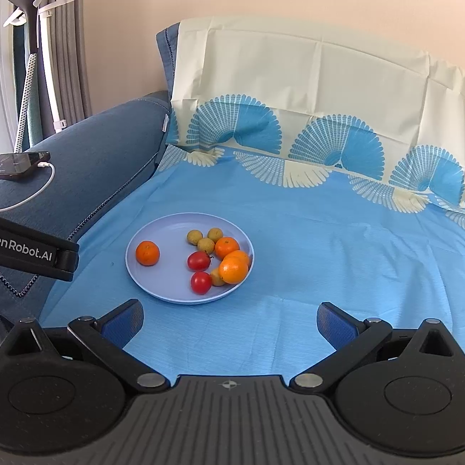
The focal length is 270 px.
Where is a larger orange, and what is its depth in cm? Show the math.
Pixel: (233, 269)
Edge pixels: (220, 264), (245, 277)
Apparent size = √((245 - 220)² + (277 - 264)²) = 28 px
Real size ≈ 3.7 cm
Distance = focal length · real size / apparent size = 270 · 3.7 / 28 = 35.7 cm
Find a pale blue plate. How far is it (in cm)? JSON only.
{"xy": [165, 286], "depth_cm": 36.8}
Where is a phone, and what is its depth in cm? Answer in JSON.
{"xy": [13, 165], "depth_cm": 30.7}
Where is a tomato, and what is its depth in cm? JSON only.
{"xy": [201, 283], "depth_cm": 35.4}
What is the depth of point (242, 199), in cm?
55.2
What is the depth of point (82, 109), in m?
0.87
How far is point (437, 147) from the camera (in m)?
0.55
